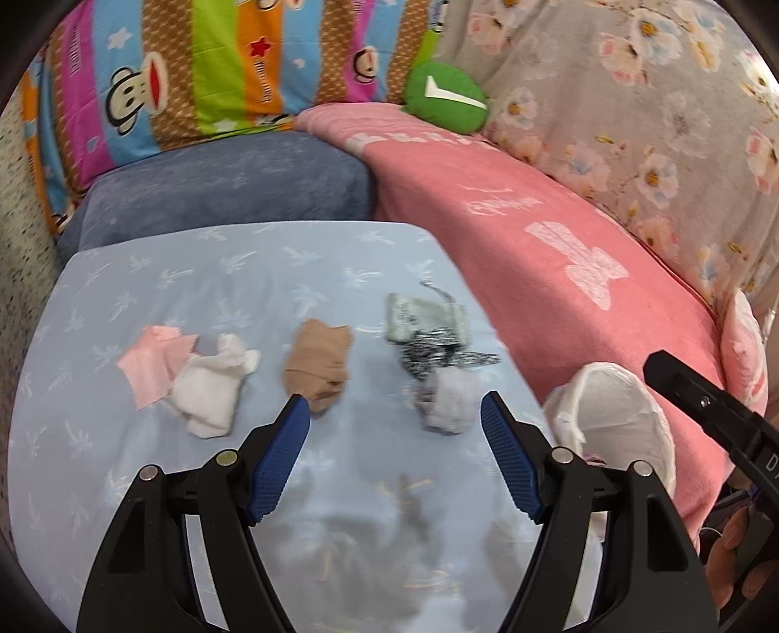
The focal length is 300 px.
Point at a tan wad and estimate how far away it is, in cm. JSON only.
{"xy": [319, 368], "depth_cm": 24.0}
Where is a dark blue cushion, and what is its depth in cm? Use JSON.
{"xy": [234, 185], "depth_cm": 50.3}
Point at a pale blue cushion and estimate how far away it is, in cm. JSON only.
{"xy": [244, 273], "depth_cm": 33.5}
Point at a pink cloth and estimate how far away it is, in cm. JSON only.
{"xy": [154, 370], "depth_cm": 21.4}
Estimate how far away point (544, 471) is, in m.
0.070
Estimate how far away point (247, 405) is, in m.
0.236
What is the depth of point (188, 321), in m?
0.273
